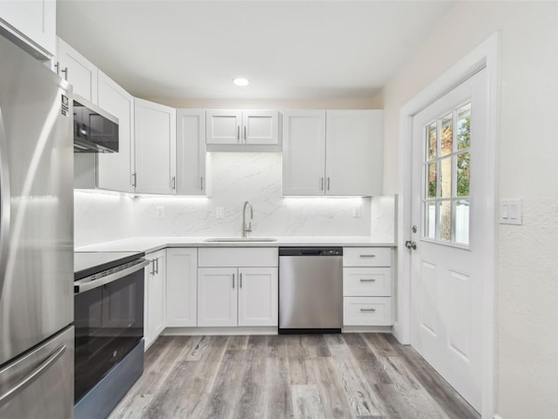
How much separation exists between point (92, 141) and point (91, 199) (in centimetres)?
110

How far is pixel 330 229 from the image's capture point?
3527 mm

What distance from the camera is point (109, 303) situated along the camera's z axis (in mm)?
1697

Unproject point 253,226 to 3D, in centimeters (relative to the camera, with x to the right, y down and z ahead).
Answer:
(-28, 20, 352)

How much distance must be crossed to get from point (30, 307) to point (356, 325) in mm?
2567

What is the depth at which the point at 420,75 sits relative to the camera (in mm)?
2374

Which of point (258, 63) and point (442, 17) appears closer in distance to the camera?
point (442, 17)

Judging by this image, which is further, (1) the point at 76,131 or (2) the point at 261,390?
(2) the point at 261,390

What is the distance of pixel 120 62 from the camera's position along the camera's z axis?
2.62 meters

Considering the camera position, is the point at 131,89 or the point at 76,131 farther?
the point at 131,89

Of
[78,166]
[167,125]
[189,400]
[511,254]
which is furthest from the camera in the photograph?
[167,125]

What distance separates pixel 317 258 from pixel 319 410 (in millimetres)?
1323

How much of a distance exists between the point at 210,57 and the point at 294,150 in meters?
1.18

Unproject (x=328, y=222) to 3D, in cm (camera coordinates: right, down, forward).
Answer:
(56, 15, 353)

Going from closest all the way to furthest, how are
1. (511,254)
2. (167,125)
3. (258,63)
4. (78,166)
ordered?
(511,254)
(78,166)
(258,63)
(167,125)

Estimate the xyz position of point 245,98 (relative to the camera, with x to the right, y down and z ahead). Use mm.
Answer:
(-375, -1223, 3423)

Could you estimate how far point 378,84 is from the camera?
10.2ft

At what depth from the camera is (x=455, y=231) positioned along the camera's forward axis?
200cm

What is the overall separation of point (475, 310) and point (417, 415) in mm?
681

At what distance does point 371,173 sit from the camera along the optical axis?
10.6 feet

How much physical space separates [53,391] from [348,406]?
1.50 m

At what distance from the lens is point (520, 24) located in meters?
1.40

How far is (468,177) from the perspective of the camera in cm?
187
